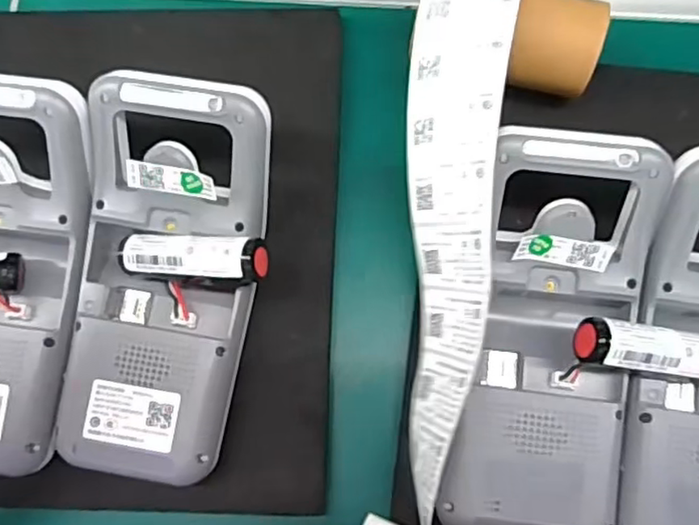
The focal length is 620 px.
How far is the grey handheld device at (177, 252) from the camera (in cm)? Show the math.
Edge pixels: (188, 77), (149, 482)
Real size ≈ 17.8 cm
Size in the image = √((188 − 149)² + (482 − 77)²) = 407 px
Distance from the camera = focal length × real size / size in the image = 620 × 17.8 / 407 = 27.1 cm
